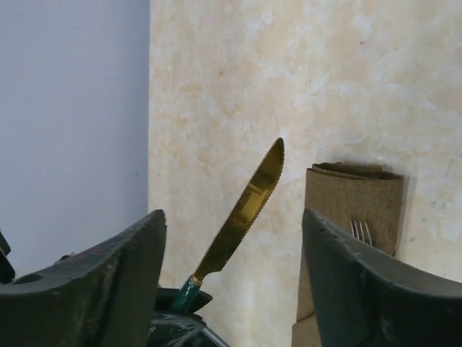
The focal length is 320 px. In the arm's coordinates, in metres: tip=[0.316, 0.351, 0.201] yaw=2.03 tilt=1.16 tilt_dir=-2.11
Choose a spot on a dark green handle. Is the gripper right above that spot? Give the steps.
Dark green handle: at (184, 298)
Where the gripper would land: (405, 198)
Gap right in the image ≈ -0.079 m
Gap up in the image ≈ -0.068 m
Image right, in the arm's axes = (cos(yaw), sin(yaw)) = (cos(2.03), sin(2.03)) = (-0.443, 0.896)
Image up, in the arm's axes = (-sin(yaw), cos(yaw)) = (-0.896, -0.443)
Move = gap right * image right + gap up * image up = -0.079 * (-0.443, 0.896) + (-0.068) * (-0.896, -0.443) = (0.096, -0.041) m
New position = tip + move = (0.316, 0.351) + (0.096, -0.041) = (0.412, 0.310) m
Length of the move = sqrt(0.096^2 + (-0.041)^2) = 0.104 m
Lined up (within 0.02 m)? 0.104 >= 0.02, so no
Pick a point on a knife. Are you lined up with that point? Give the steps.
Knife: at (230, 235)
Where the gripper would land: (405, 198)
Gap right in the image ≈ -0.027 m
Gap up in the image ≈ -0.016 m
Image right, in the arm's axes = (cos(yaw), sin(yaw)) = (cos(2.03), sin(2.03)) = (-0.443, 0.896)
Image up, in the arm's axes = (-sin(yaw), cos(yaw)) = (-0.896, -0.443)
Move = gap right * image right + gap up * image up = -0.027 * (-0.443, 0.896) + (-0.016) * (-0.896, -0.443) = (0.026, -0.017) m
New position = tip + move = (0.316, 0.351) + (0.026, -0.017) = (0.342, 0.334) m
Length of the move = sqrt(0.026^2 + (-0.017)^2) = 0.031 m
Lined up (within 0.02 m)? 0.031 >= 0.02, so no
